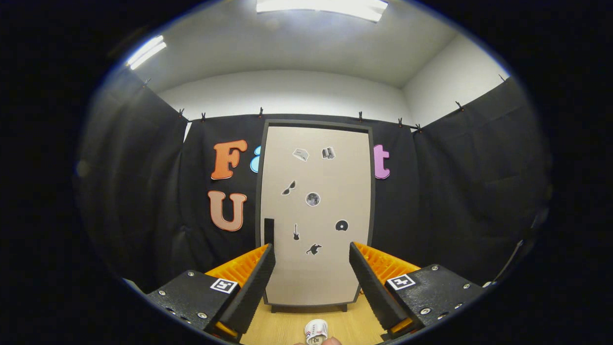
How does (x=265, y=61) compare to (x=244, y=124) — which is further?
(x=265, y=61)

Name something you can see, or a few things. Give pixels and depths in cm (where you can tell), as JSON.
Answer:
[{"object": "light wooden floor", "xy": [278, 329]}, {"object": "short dark handle", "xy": [269, 231], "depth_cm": 45.1}, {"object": "white shoe", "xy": [316, 331]}, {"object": "shoe cabinet", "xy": [315, 214], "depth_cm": 46.8}]

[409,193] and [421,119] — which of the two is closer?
[409,193]

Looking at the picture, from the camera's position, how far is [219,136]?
1.089 m

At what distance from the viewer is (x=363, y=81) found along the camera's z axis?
1665 mm

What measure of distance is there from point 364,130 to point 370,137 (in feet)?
0.114

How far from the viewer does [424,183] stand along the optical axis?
3.229 feet

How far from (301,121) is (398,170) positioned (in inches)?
34.74

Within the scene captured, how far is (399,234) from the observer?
0.929m

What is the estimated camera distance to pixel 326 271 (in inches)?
16.99

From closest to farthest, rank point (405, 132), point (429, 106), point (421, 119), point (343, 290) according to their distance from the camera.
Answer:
1. point (343, 290)
2. point (405, 132)
3. point (429, 106)
4. point (421, 119)

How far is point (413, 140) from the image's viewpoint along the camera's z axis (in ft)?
3.607

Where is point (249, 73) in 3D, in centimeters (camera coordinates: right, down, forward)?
(-73.6, -145.2, 157.0)

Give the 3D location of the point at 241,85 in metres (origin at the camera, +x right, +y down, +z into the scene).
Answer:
(-0.772, -1.186, 1.514)

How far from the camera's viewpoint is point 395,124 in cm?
114.3

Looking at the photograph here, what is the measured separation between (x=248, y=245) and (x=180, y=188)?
27.73 inches

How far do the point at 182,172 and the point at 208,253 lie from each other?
2.410ft

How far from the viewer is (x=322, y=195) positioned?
0.480 m
